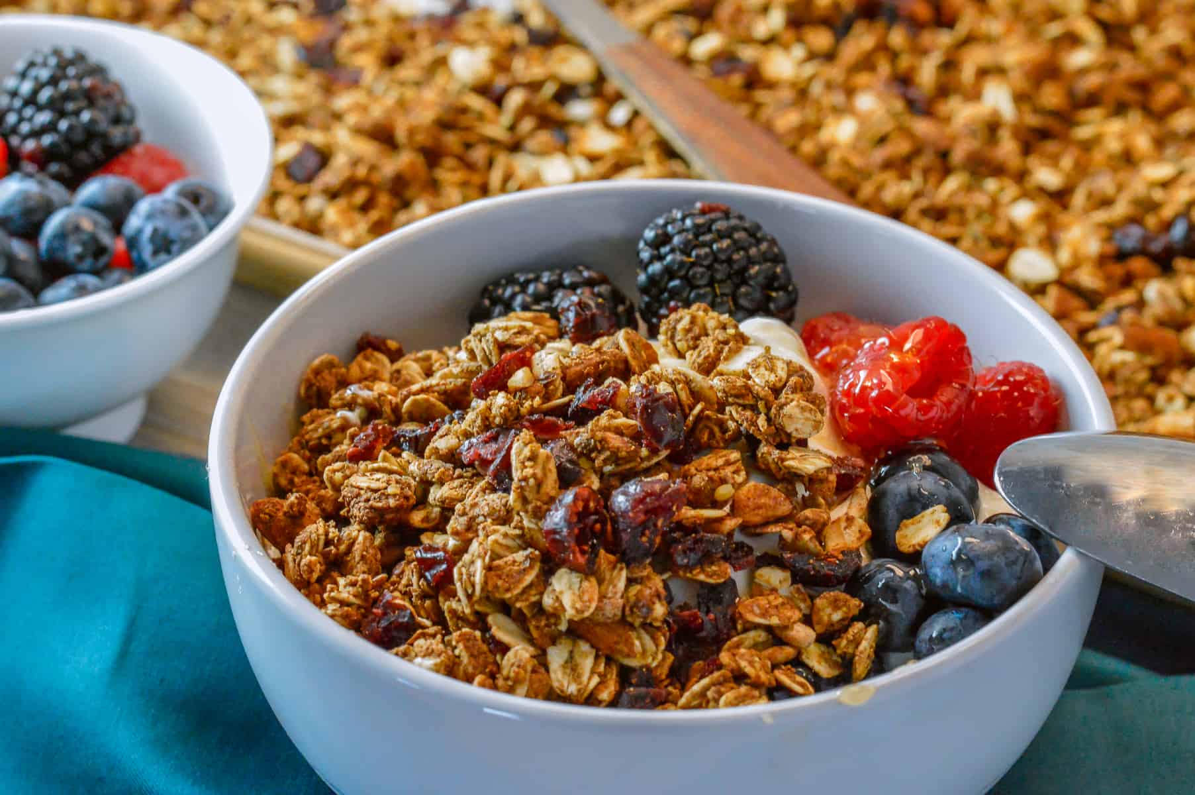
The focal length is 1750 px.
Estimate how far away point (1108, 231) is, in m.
0.386
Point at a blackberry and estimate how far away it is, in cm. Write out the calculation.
Location: (550, 294)
Endpoints: (482, 295), (630, 299)
Size in the image = √((630 - 482)² + (299 - 295)²) = 148 px
Physical size ≈ 2.4 cm
Distance = focal length · physical size / size in the image = 1750 · 2.4 / 148 = 28.4 cm
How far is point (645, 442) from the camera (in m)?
0.234
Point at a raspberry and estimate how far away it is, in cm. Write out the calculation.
Location: (905, 385)
Endpoints: (840, 429), (966, 342)
Size in the image = √((966 - 840)² + (429 - 342)²) = 153 px
Physical size ≈ 2.2 cm
Distance = focal length · physical size / size in the image = 1750 · 2.2 / 153 = 25.2 cm
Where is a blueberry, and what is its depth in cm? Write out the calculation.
Location: (980, 566)
Endpoints: (921, 562), (1041, 569)
Size in the image = √((1041 - 921)² + (569 - 562)²) = 120 px
Physical size ≈ 1.5 cm
Distance = focal length · physical size / size in the image = 1750 · 1.5 / 120 = 21.9 cm
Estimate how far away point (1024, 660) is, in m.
0.215
